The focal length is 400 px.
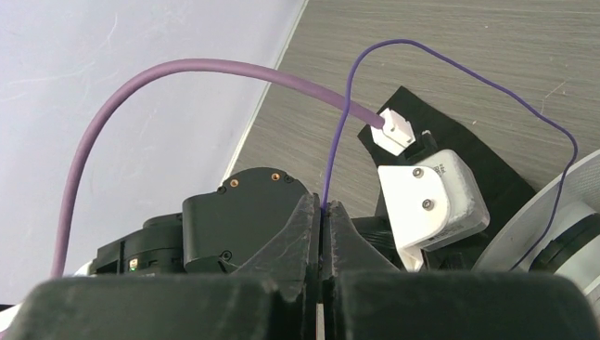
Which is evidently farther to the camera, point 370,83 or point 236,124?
point 236,124

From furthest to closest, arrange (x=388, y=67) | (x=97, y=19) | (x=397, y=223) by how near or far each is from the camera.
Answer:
(x=97, y=19) > (x=388, y=67) > (x=397, y=223)

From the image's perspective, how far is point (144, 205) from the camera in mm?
885

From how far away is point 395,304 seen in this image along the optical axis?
3.3 cm

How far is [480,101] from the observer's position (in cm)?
52.9

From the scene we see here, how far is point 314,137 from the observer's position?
73.5 cm

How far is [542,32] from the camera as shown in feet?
1.617

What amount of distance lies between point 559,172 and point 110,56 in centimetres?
74.1

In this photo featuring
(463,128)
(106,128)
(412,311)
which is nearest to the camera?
(412,311)

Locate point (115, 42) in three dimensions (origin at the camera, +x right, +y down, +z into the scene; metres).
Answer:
(-0.332, -0.231, 0.742)

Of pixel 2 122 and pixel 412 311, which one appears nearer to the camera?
pixel 412 311

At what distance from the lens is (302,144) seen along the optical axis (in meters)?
0.750

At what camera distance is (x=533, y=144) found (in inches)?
18.41

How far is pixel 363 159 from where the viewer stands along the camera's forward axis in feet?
2.109

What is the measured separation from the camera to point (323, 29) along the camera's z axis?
0.798 metres

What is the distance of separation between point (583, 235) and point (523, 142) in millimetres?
202

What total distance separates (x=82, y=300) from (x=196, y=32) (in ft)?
2.821

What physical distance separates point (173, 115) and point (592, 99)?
73.4 cm

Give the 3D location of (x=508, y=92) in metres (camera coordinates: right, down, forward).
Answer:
(0.274, -0.101, 0.501)

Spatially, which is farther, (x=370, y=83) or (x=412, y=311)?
(x=370, y=83)

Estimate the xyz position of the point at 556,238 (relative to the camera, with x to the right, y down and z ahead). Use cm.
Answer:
(20.9, 5.6, 31.1)

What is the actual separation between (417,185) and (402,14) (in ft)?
1.788

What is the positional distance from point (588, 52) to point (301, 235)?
515 mm
